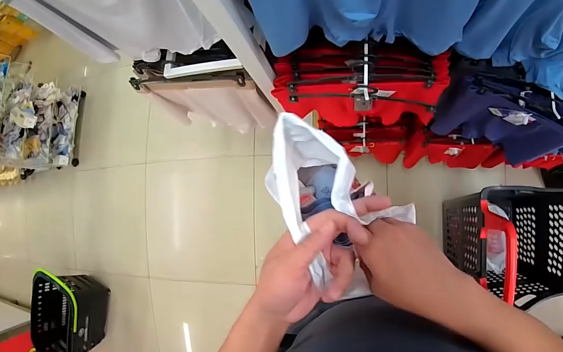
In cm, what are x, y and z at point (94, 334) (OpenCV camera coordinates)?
(-106.8, 81.7, 139.3)

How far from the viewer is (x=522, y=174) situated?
3.938 ft

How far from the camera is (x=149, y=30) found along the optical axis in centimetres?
45.6

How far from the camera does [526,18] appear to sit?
336 millimetres

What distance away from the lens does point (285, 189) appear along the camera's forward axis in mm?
315

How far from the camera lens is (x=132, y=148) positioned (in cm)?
159.9

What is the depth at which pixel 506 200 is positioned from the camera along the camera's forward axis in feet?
3.86

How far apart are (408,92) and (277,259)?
18.40 inches

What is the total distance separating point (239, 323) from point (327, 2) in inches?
15.51

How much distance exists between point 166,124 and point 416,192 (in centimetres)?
125.4

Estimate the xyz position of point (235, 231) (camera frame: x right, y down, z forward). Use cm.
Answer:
(-21.2, 24.8, 144.8)

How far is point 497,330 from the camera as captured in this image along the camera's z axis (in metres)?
0.22

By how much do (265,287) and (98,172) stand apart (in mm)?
1701

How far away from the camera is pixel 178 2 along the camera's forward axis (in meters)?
0.39

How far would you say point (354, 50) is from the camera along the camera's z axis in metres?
0.55

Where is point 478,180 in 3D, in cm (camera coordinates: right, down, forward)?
(83.6, -0.1, 118.8)
